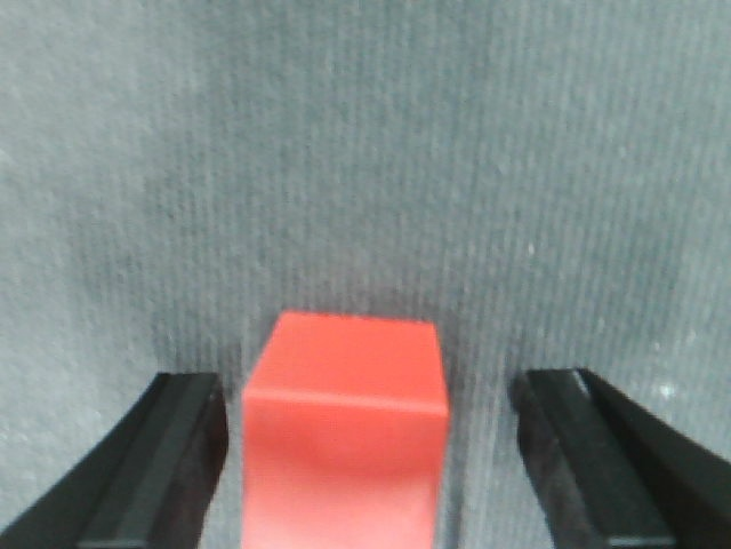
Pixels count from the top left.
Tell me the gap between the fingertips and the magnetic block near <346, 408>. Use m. The magnetic block near <346, 408> is 0.032 m away.
